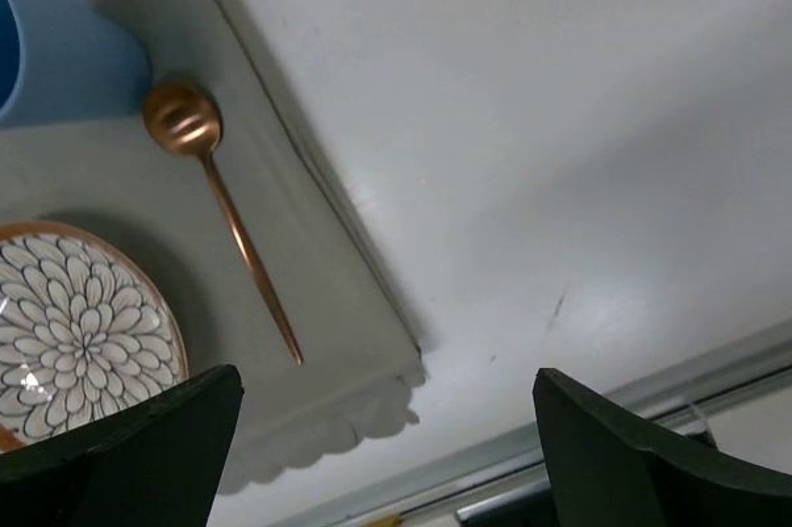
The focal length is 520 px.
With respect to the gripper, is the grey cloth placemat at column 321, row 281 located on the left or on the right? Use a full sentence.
From the hand's current position, the grey cloth placemat at column 321, row 281 is to the left.
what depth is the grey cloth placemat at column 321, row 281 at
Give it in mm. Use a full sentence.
The grey cloth placemat at column 321, row 281 appears at a camera distance of 378 mm.
